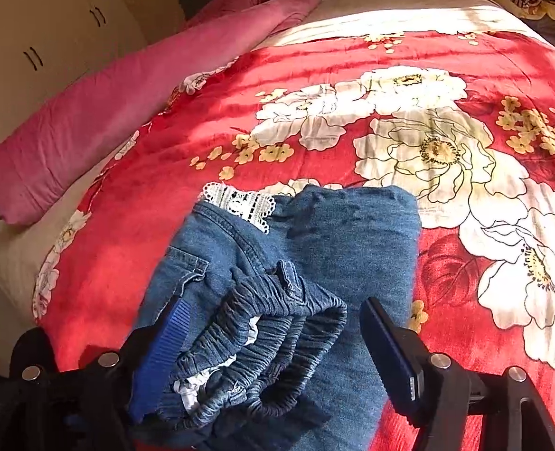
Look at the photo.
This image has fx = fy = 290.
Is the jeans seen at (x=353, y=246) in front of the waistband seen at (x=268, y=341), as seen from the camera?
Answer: No.
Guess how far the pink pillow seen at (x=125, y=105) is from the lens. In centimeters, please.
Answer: 61.4 centimeters.
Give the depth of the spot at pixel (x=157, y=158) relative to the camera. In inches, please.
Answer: 17.1 inches.
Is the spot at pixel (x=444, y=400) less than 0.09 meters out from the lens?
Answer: Yes.
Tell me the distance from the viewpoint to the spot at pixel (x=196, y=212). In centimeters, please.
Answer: 23.4 centimeters.
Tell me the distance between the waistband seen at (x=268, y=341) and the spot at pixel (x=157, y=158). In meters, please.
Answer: 0.383 meters.
